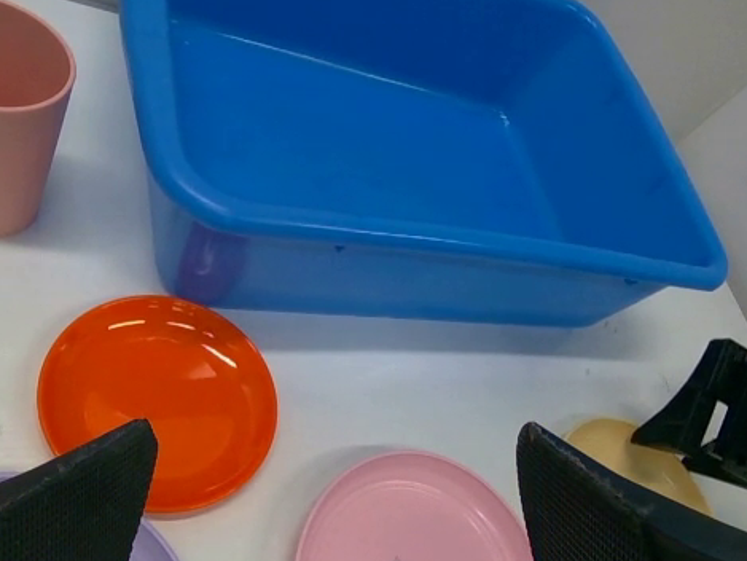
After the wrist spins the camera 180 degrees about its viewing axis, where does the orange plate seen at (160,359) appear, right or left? right
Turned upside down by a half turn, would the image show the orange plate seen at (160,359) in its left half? no
